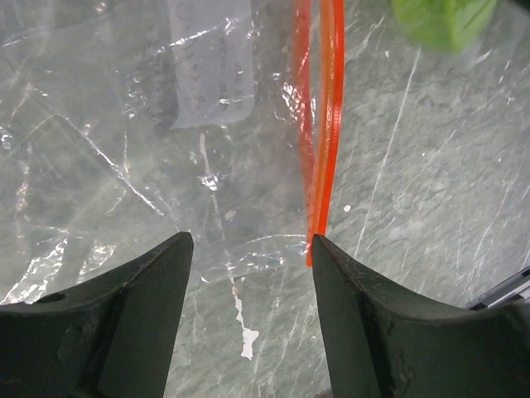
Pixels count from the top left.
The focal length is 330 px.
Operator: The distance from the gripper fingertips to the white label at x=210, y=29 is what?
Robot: approx 0.135 m
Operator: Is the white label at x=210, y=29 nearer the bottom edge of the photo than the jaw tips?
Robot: no
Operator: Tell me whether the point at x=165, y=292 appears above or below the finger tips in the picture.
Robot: below
